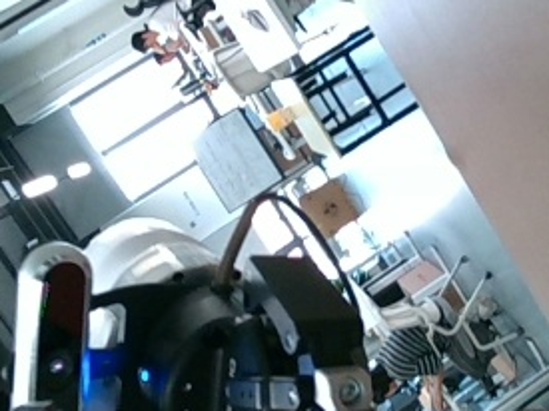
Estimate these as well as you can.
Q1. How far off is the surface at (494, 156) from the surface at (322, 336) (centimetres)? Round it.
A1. roughly 110 centimetres

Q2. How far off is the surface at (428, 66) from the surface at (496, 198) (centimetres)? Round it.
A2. roughly 30 centimetres

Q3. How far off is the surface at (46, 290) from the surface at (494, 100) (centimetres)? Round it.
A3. roughly 94 centimetres

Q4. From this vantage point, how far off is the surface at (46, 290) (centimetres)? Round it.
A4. roughly 31 centimetres

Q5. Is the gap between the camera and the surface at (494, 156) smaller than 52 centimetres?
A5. no

